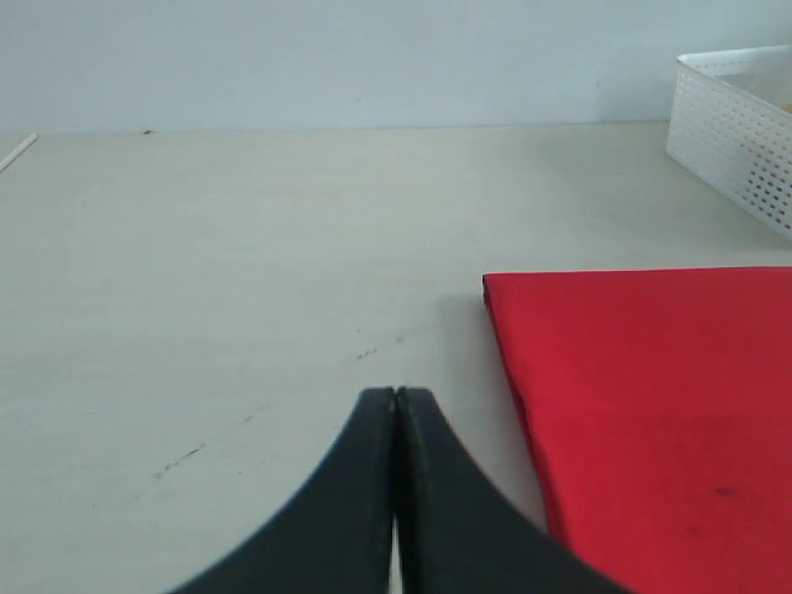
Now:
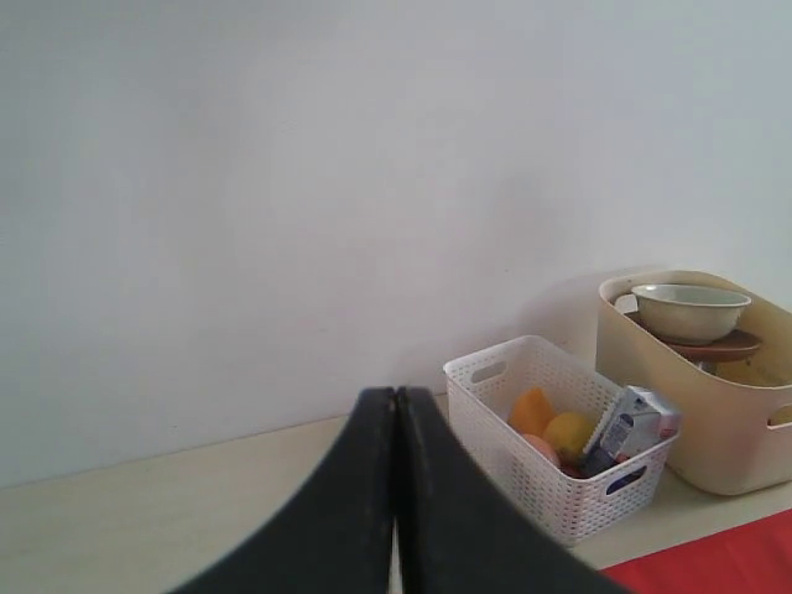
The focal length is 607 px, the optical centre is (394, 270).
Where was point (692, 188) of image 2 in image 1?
out of view
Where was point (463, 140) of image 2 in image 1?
out of view
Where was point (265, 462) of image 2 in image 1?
[449, 147]
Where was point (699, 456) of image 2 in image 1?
out of view
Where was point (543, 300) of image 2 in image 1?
out of view
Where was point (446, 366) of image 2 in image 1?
[682, 58]
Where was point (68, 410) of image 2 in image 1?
[263, 52]
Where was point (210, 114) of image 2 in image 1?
out of view
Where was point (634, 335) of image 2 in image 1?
out of view
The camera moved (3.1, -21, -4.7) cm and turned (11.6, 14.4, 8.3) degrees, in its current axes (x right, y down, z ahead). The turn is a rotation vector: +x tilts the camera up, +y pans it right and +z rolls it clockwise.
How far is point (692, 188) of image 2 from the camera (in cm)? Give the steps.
Same point in image 1: out of view, so can't triangulate
Depth ≈ 78.6 cm
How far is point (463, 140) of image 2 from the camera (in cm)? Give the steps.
Same point in image 1: out of view, so can't triangulate
Depth ≈ 65.4 cm
